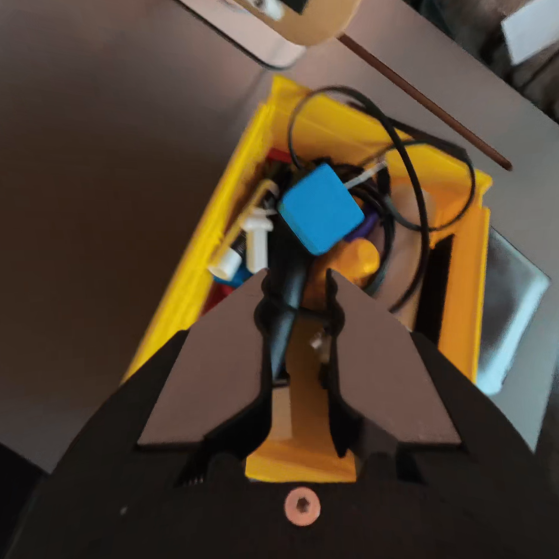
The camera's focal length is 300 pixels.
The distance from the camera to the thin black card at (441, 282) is 25.7 centimetres.
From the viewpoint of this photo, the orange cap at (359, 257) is 21.5 centimetres away.
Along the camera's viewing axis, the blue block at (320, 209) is 22.4 centimetres out.
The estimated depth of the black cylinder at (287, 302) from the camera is 23.1 centimetres.
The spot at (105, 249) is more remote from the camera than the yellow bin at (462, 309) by 5.8 centimetres.
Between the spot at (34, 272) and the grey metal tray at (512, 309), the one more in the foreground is the spot at (34, 272).
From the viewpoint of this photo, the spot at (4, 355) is 24.3 centimetres away.
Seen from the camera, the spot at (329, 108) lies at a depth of 26.1 centimetres.
